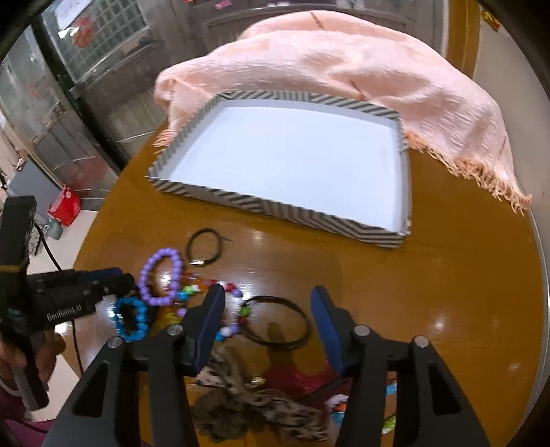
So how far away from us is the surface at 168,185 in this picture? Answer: 252mm
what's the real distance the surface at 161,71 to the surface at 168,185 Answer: 708mm
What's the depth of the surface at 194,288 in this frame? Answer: 201mm
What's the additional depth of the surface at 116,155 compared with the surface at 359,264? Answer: 881mm
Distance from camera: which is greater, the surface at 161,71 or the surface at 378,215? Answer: the surface at 161,71
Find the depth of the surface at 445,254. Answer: 175mm
